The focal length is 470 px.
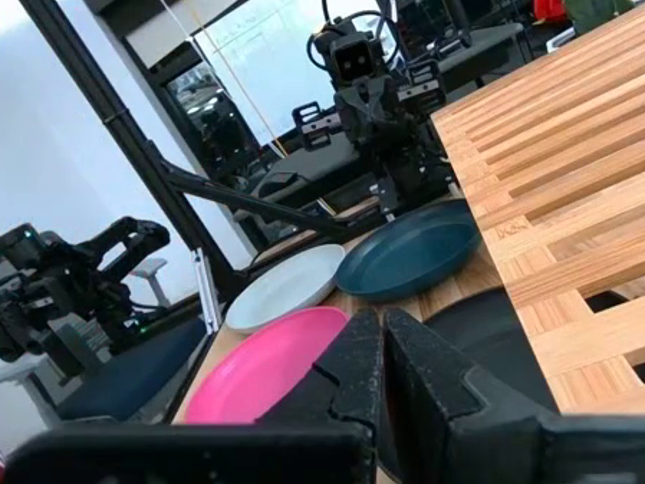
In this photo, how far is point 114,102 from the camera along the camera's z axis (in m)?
0.739

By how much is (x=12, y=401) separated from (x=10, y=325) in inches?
88.02

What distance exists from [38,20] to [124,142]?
20.1cm

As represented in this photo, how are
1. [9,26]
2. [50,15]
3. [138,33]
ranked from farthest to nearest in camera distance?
1. [138,33]
2. [9,26]
3. [50,15]

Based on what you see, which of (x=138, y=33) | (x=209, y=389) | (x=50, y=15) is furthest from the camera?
(x=138, y=33)

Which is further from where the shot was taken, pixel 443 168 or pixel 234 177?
pixel 234 177

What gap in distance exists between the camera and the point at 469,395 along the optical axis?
0.210 ft

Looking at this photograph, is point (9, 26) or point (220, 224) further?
point (220, 224)

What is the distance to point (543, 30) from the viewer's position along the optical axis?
289.2 cm

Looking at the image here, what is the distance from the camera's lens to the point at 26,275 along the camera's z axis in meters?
0.752

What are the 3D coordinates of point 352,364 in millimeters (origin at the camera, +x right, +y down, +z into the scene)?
(5, 20, 74)

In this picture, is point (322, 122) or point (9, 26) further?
point (9, 26)

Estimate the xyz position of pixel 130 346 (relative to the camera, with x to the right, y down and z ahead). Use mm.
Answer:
(-365, 199, 892)

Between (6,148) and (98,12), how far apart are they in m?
1.802

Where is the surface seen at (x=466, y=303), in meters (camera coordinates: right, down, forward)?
(0.125, 0.054, 0.401)

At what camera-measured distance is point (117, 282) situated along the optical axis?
911 mm

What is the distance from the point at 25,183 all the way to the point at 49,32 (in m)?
2.443

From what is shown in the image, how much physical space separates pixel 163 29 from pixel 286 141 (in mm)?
1401

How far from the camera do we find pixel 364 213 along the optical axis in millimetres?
828

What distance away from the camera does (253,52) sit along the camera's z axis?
3.621 metres

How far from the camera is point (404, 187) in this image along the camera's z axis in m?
0.754

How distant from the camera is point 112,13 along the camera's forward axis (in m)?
3.939

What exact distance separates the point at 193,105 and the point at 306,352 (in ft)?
12.467
